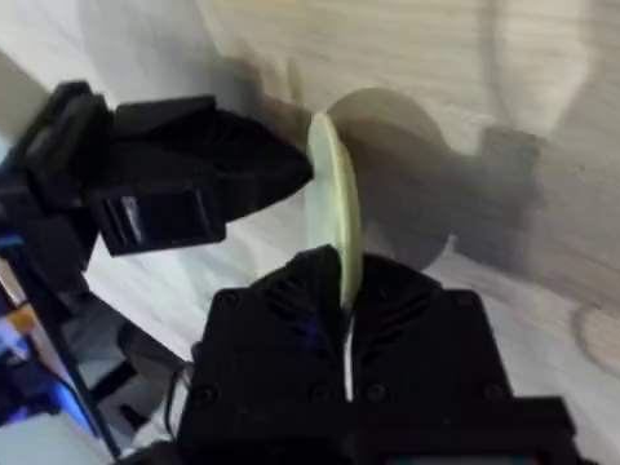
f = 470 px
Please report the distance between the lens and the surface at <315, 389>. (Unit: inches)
Maybe 4.5 inches.
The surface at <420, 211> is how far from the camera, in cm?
Roughly 23.1 centimetres from the viewpoint.
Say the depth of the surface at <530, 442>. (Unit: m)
It's about 0.094 metres away.
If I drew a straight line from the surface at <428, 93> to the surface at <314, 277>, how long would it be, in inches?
I get 3.7 inches.
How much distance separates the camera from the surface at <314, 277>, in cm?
Roughly 15.9 centimetres from the viewpoint.
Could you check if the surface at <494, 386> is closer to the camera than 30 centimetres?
yes
